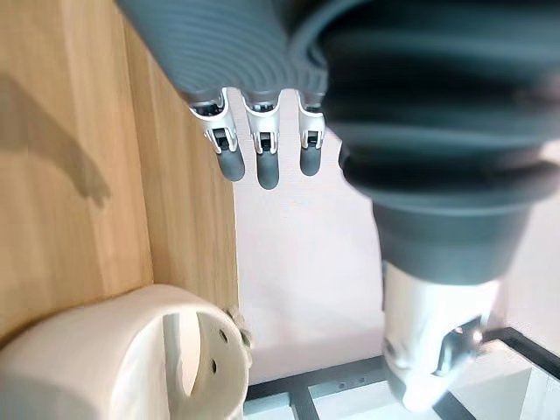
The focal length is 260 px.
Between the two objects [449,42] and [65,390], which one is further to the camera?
[65,390]

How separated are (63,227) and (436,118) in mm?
119

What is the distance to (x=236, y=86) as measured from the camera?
0.215 feet

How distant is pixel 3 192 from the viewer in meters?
0.069

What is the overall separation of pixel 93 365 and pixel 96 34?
0.483 feet

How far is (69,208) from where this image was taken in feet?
0.327

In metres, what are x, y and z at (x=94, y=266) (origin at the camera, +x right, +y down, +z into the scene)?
(-0.083, 0.021, 0.114)

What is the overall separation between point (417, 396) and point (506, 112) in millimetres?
81

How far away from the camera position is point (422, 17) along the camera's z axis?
0.120ft

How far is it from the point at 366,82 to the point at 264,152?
0.126 m

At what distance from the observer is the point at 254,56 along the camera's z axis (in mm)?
52

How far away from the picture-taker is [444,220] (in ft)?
0.163

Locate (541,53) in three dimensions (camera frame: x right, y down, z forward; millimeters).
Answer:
(36, -23, 37)

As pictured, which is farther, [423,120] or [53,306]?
[53,306]

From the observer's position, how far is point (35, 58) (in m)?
0.083

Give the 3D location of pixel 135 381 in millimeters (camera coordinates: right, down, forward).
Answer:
(-52, 55, 89)

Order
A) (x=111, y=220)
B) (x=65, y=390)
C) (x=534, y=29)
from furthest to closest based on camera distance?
(x=111, y=220)
(x=65, y=390)
(x=534, y=29)

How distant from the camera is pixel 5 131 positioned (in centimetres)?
7.0

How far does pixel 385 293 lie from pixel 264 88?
6.1cm

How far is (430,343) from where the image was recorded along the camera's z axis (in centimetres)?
6.9

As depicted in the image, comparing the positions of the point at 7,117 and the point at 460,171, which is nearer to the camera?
the point at 460,171

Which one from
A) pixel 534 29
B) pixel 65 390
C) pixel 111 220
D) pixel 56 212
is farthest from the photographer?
pixel 111 220

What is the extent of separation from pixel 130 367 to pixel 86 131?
0.098 metres
